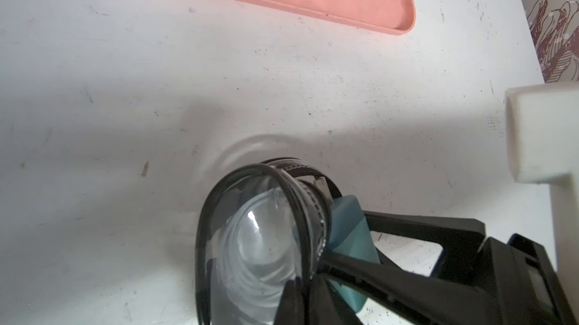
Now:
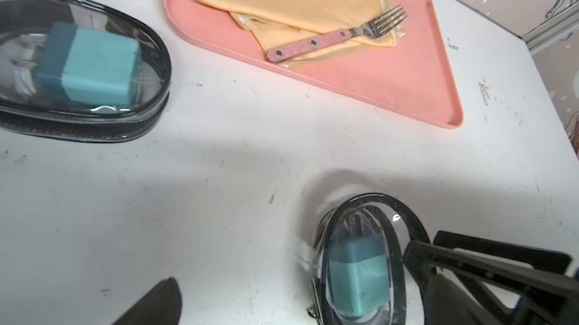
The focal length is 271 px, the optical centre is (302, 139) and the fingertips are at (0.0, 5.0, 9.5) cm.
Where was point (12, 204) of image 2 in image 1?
out of view
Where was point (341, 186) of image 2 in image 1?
[252, 132]
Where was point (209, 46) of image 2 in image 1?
out of view
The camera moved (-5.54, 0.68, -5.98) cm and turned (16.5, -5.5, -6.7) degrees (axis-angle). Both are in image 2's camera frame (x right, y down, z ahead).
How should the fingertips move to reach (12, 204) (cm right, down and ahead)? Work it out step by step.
In image 1: out of view, so can't triangulate
Depth ≈ 14.5 cm
Right of the camera ≈ -15.6 cm
Down from the camera ≈ 3.3 cm
From the fingertips = (right, down, depth) - fingertips = (-15.6, 3.3, 14.5) - (0.0, 5.0, 9.5) = (-15.6, -1.7, 5.0) cm
Is that point where the fingertips would close? no
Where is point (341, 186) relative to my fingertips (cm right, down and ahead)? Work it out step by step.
In image 1: (252, 132)
Lens distortion: small
Corrected for the turn = (252, 132) rotated by (-16.5, 5.5, 6.7) degrees = (274, 207)
Disparity in x = 274 - 341 = -67 px
Pixels from centre = 274 - 302 = -28 px
Depth = (focal length · move right - pixels from centre · move ahead) / disparity = (271 · (-5.54) - (-28) · (-5.98)) / (-67) = (-1501.34 - 167.44) / (-67) = -1668.78 / (-67) = 24.9 cm
Right of the camera ≈ 3.5 cm
Down from the camera ≈ 4.1 cm
From the fingertips = (right, down, depth) - fingertips = (3.5, 4.1, 24.9) - (0.0, 5.0, 9.5) = (3.5, -0.9, 15.4) cm
Is that point where the fingertips would close? no
